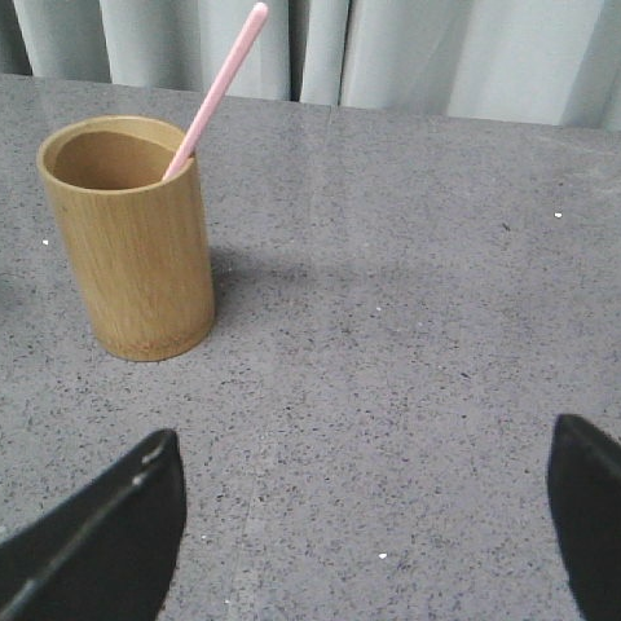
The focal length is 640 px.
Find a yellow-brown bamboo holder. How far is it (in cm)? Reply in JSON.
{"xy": [131, 239], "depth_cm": 33.5}
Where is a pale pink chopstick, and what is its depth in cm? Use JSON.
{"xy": [217, 89], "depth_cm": 31.9}
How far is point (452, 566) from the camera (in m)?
0.325
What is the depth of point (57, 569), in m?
0.071
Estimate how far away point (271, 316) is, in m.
0.443
